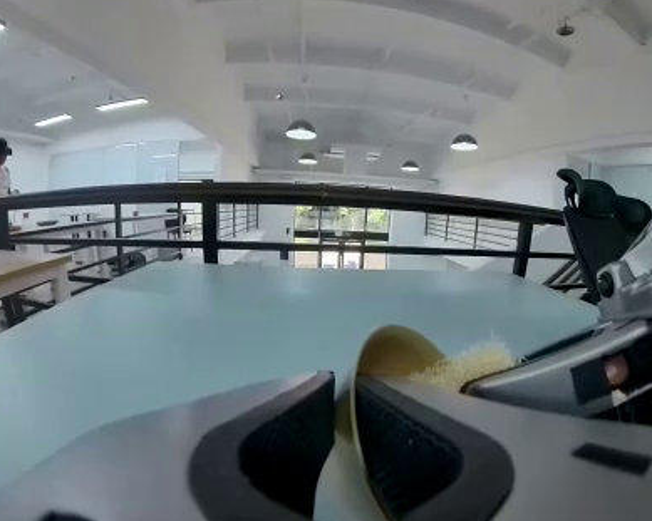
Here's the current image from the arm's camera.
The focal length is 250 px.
The spot at pixel (376, 362) vs the spot at pixel (545, 104): is the first one nearer the camera?
yes
What depth would a depth sensor at the camera report for the spot at pixel (470, 213)?
0.980 m
From the camera, how far is the spot at pixel (398, 429)?
0.078 m
What is the true 3D distance from the spot at pixel (545, 104) to the spot at pixel (398, 429)?
5.711 m
